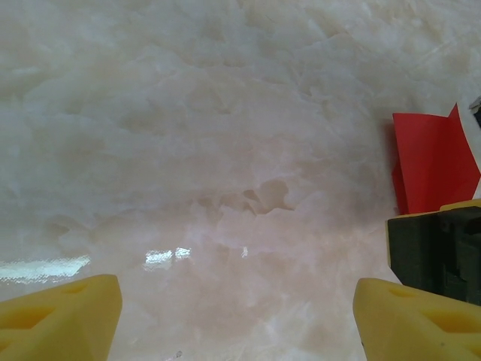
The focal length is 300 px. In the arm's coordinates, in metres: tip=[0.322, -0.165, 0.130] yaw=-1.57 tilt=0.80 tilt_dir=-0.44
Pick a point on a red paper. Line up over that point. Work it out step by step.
Red paper: at (437, 174)
Spot straight below the gripper: (167, 273)
Offset right in the image ≈ 0.232 m
Offset up in the image ≈ 0.085 m
Image right, in the arm's axes = (cos(yaw), sin(yaw)) = (cos(-1.57), sin(-1.57)) = (0.001, -1.000)
Image up, in the arm's axes = (-sin(yaw), cos(yaw)) = (1.000, 0.001)
Move = offset right × image right + offset up × image up = 0.232 × (0.001, -1.000) + 0.085 × (1.000, 0.001) = (0.085, -0.232) m
New position = tip + move = (0.322, -0.165) + (0.085, -0.232) = (0.407, -0.397) m
Distance to move = √(0.085² + (-0.232)²) = 0.247 m
Lined up before the move (within 0.02 m)? 0.247 ≥ 0.02, so no
